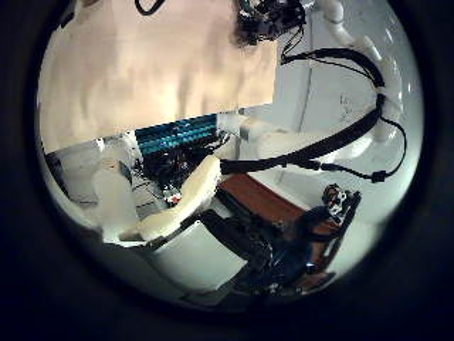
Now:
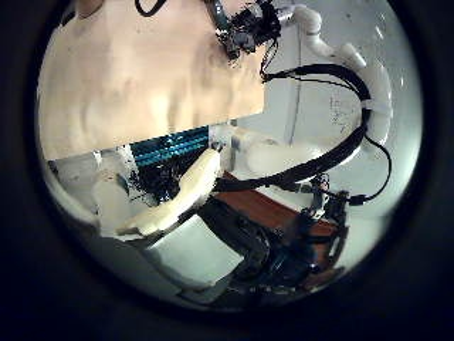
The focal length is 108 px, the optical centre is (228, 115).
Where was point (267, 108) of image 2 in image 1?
[277, 99]
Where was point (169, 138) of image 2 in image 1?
[175, 125]
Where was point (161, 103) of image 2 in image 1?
[168, 88]
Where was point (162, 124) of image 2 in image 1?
[168, 111]
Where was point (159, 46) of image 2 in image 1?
[168, 27]
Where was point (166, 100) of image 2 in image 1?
[174, 85]
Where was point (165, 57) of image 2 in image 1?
[174, 39]
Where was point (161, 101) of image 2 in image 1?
[168, 86]
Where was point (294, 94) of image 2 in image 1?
[305, 87]
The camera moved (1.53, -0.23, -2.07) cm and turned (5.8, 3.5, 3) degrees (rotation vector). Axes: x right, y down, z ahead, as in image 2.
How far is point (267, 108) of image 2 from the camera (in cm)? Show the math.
Same point in image 1: (277, 99)
Lens distortion: small
With the camera's turn undone = (277, 99) rotated by (-5.8, -3.5, -3) degrees = (268, 108)
Shift in x = 268 - 267 = 1 px, too small to triangulate
Estimated depth: about 121.0 cm
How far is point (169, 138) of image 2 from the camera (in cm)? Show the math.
Same point in image 1: (175, 125)
Lens distortion: too large to triangulate
Estimated depth: about 37.6 cm
